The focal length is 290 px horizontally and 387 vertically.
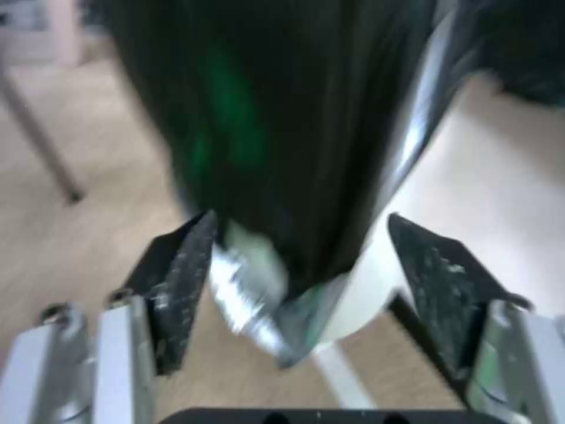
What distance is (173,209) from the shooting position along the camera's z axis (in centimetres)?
79.1

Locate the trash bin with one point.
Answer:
(359,294)

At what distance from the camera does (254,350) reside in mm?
540

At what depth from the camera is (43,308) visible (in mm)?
550

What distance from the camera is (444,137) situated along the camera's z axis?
0.49 meters

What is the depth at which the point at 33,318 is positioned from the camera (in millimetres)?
531
